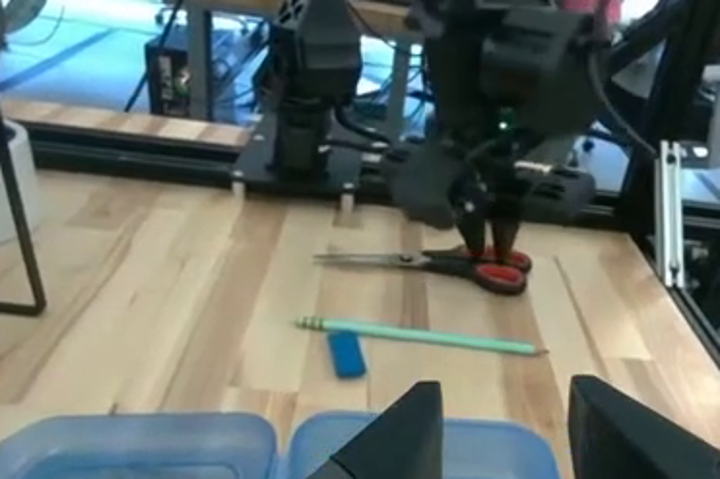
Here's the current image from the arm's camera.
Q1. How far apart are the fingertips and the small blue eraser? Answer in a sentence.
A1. The fingertips are 0.345 m from the small blue eraser.

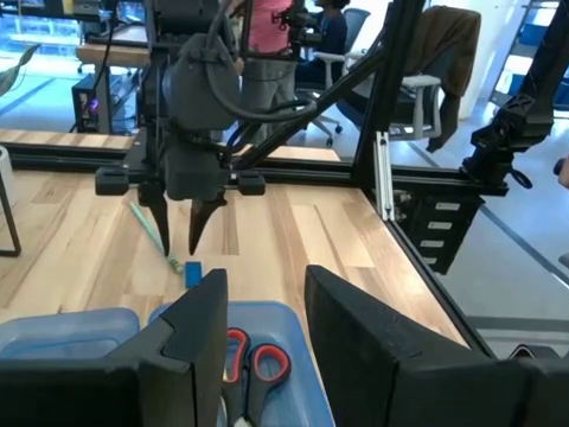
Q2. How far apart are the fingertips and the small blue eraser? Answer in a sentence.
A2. The fingertips are 0.356 m from the small blue eraser.

